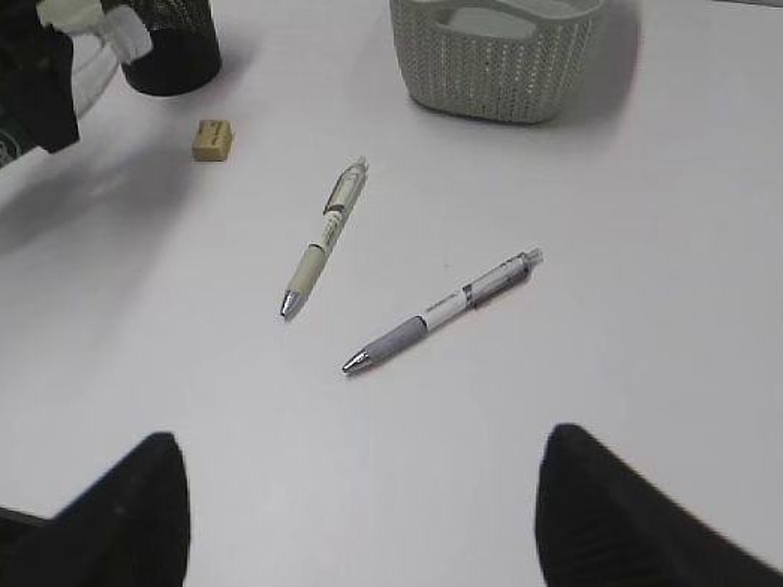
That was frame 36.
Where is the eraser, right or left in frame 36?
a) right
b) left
b) left
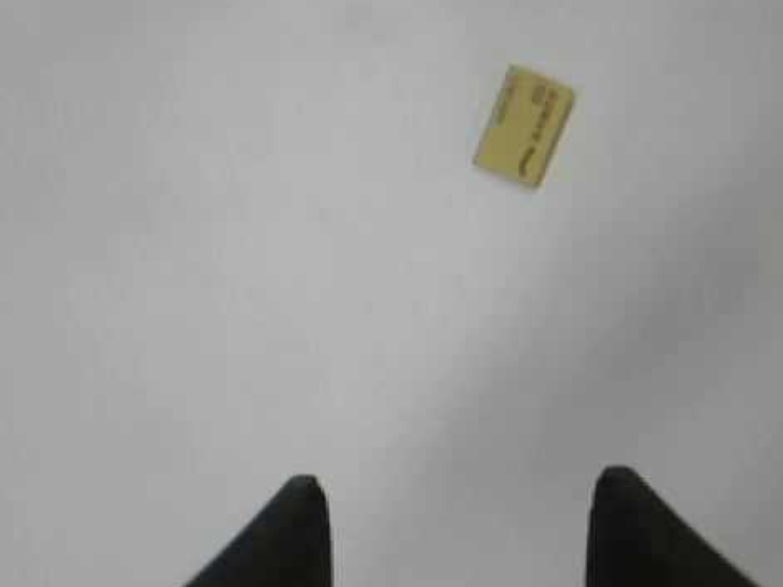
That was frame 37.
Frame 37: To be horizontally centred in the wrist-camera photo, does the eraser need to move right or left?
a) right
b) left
b) left
